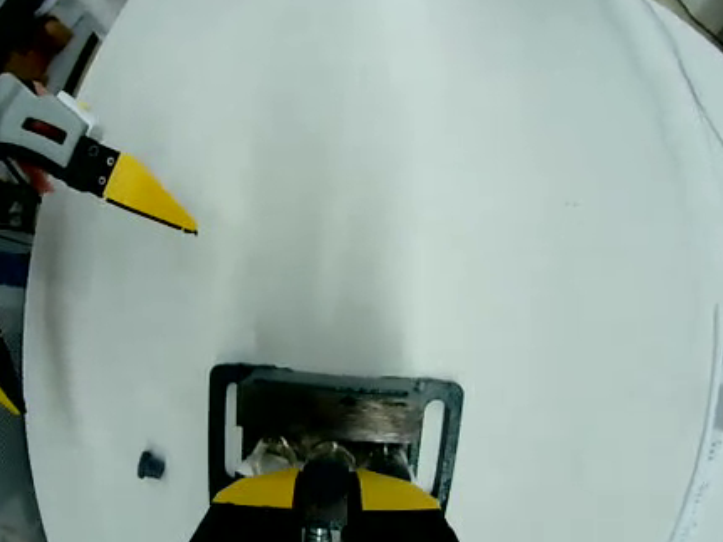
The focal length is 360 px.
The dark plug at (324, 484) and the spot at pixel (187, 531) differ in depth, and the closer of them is the dark plug at (324, 484).
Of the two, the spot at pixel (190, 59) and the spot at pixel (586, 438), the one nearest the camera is the spot at pixel (586, 438).
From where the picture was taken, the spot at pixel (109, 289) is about 18.8 cm away.
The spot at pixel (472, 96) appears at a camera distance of 21.2 cm.
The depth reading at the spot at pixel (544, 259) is 19.4 cm.
